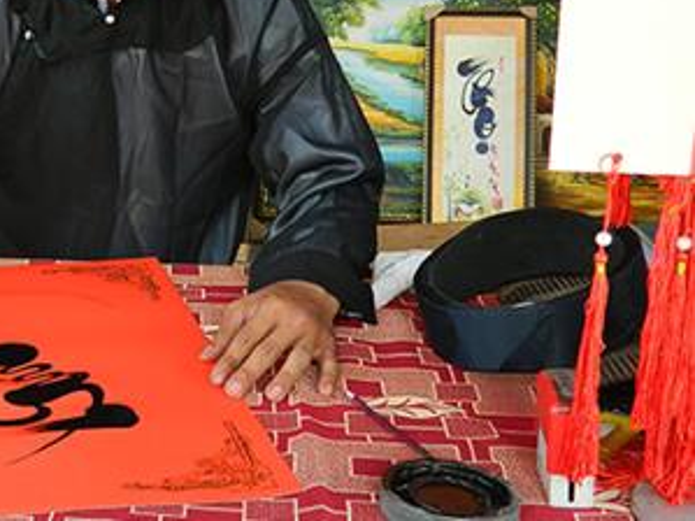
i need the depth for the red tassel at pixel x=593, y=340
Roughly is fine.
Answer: Close to 150 centimetres.
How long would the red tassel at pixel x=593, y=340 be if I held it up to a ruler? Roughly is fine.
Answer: Estimated 25 centimetres.
